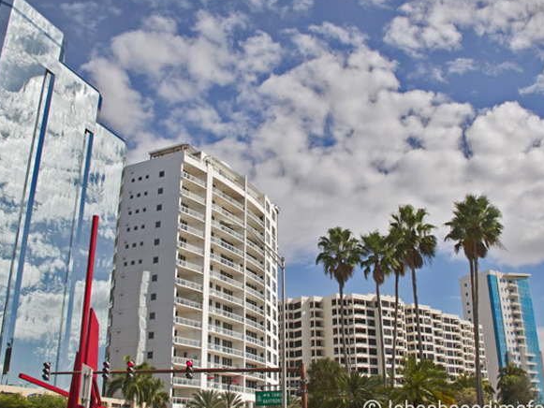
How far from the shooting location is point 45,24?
65.8 meters

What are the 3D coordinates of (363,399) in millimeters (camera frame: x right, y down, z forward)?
(6426, 13649, 38385)

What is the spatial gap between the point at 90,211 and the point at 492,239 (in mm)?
47799

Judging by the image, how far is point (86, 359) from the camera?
28.7m

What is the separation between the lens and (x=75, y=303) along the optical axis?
65685 millimetres

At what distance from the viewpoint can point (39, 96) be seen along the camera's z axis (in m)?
62.9

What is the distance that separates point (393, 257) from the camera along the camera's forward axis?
5837cm

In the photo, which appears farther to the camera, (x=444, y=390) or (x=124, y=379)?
(x=124, y=379)

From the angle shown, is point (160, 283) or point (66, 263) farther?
point (160, 283)

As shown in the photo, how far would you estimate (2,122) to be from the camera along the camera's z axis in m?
58.2

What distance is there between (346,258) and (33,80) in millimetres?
40424

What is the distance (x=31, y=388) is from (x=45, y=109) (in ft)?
100

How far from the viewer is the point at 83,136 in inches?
2753

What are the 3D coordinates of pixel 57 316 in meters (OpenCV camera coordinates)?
(-24.12, 12.71, 62.70)

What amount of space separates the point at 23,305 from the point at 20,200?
11.0 meters

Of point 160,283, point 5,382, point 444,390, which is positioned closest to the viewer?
point 444,390

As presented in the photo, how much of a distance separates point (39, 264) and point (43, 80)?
826 inches

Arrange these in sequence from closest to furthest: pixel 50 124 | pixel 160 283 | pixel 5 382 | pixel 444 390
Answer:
pixel 444 390 < pixel 5 382 < pixel 50 124 < pixel 160 283

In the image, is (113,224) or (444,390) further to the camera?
(113,224)

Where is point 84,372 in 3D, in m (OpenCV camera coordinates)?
(-8.15, 7.37, 24.22)

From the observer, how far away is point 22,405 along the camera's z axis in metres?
42.1

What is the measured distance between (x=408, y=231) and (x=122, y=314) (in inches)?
1686

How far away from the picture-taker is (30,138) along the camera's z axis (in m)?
61.0
